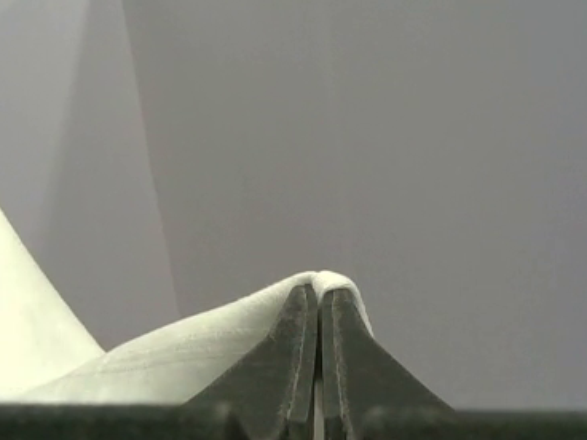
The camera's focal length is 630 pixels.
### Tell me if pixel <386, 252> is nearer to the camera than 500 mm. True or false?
false

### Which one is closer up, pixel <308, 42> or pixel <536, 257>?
pixel <536, 257>

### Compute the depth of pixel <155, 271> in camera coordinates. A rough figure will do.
around 1106 mm

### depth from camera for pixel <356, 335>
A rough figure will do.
around 108 mm

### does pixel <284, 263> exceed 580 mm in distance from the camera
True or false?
true

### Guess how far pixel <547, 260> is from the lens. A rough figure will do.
around 679 mm

